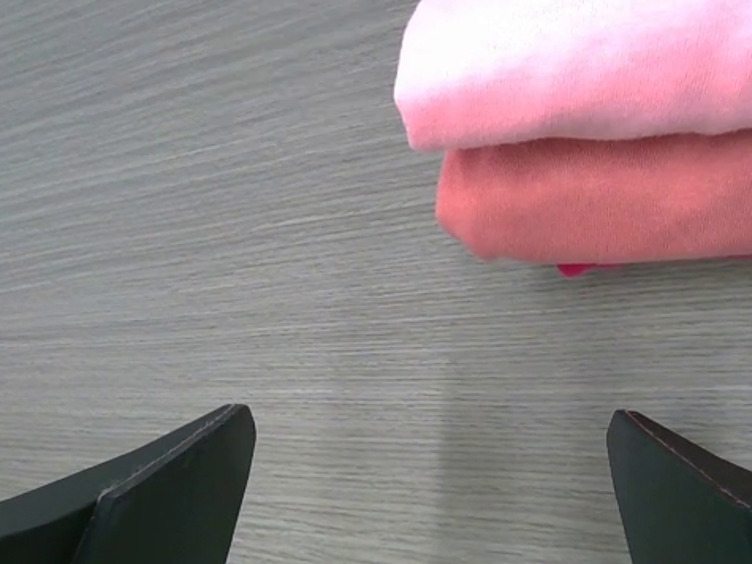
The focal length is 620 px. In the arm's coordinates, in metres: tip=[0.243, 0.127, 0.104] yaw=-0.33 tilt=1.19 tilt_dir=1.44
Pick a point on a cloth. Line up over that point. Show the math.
Cloth: at (510, 56)
Spot straight below the gripper: (536, 461)
Offset right in the image ≈ 0.034 m, after correcting for the viewing angle (in raw pixels, the point is left of the landing spot)
Offset up in the image ≈ 0.070 m
Image right, in the arm's axes = (cos(yaw), sin(yaw)) = (cos(-0.33), sin(-0.33)) = (0.946, -0.324)
Image up, in the arm's axes = (-sin(yaw), cos(yaw)) = (0.324, 0.946)
Move = offset right × image right + offset up × image up = 0.034 × (0.946, -0.324) + 0.070 × (0.324, 0.946) = (0.055, 0.055) m
Target = tip + move = (0.243, 0.127) + (0.055, 0.055) = (0.298, 0.182) m
Distance to move = √(0.055² + 0.055²) = 0.078 m
Lined up to begin with (within 0.02 m)? 0.078 ≥ 0.02, so no
